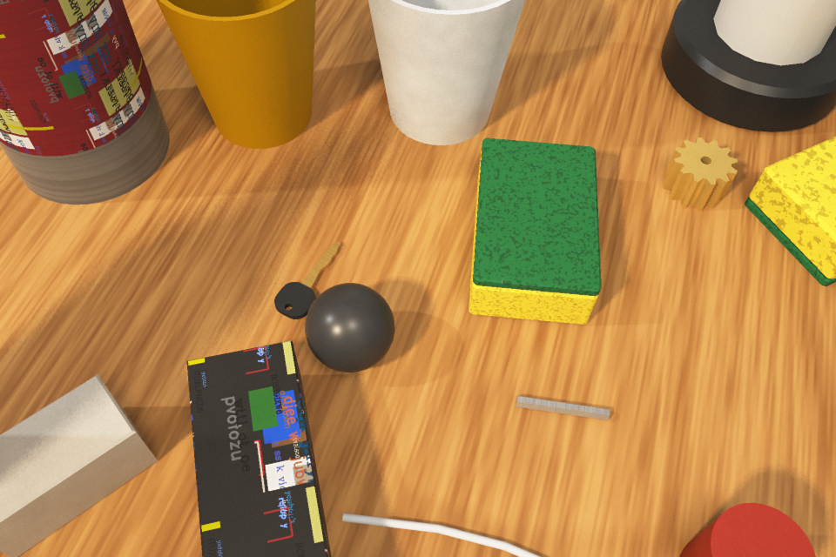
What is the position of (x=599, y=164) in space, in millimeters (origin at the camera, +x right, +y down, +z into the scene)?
(108, -68, 455)

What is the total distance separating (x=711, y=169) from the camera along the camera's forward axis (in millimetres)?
423

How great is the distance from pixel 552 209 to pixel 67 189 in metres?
0.263

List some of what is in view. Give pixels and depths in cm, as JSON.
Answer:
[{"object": "key", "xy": [303, 290], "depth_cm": 39.8}, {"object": "ball", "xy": [349, 327], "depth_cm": 34.4}]

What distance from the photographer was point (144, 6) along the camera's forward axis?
0.529 meters

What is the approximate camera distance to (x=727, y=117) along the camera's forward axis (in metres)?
0.466

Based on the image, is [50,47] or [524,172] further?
[524,172]

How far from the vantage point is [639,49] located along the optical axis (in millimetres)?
513

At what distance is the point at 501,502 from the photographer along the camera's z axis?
1.121 feet

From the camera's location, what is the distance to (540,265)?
372 mm

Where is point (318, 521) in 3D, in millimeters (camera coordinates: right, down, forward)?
(-39, 95, 300)

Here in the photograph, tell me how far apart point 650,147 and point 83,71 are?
0.317m

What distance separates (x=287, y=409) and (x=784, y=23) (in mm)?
346

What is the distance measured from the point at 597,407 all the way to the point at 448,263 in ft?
0.362

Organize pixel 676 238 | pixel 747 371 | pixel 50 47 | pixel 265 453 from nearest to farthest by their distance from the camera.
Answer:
pixel 265 453
pixel 50 47
pixel 747 371
pixel 676 238

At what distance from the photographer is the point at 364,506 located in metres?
0.340

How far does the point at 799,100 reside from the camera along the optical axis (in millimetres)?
446

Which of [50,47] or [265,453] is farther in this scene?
[50,47]
